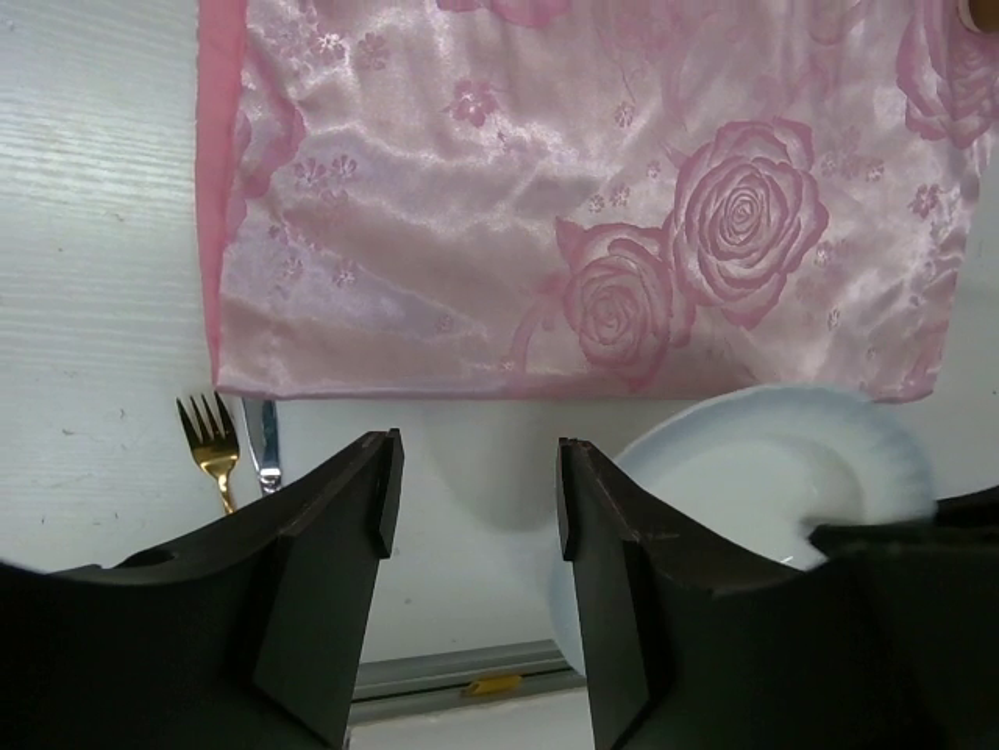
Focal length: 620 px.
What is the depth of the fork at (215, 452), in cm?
32.3
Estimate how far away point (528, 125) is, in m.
0.339
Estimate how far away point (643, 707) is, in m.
0.070
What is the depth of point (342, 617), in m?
0.110
